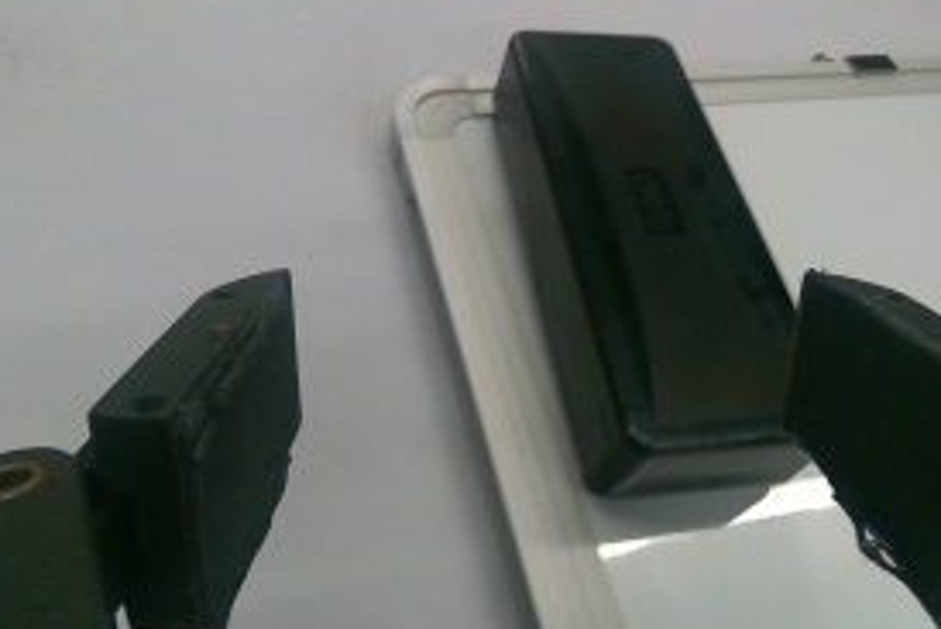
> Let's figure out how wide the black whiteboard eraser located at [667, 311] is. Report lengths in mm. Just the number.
54
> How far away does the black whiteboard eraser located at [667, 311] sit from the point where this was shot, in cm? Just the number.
15.9
